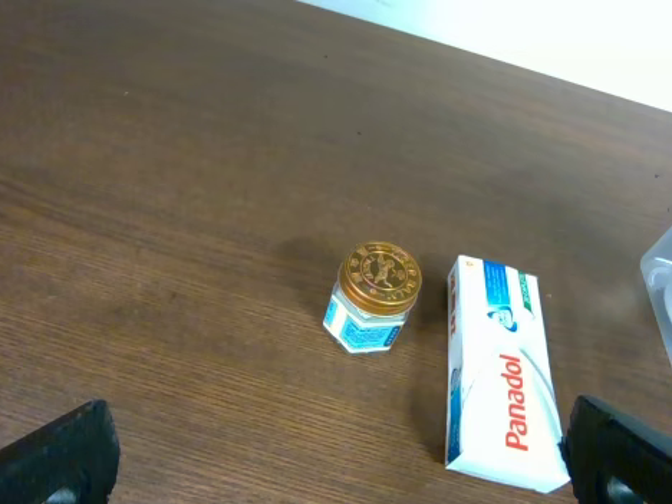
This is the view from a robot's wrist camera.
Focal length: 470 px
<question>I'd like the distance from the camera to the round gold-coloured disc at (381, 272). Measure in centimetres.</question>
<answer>22.5 cm</answer>
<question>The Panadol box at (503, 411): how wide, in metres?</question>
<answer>0.050 m</answer>
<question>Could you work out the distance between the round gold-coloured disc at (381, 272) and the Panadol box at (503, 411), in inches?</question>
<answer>3.4 in</answer>
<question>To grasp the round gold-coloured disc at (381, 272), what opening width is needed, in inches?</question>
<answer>1.5 in</answer>
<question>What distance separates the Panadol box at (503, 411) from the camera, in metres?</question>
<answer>0.217 m</answer>
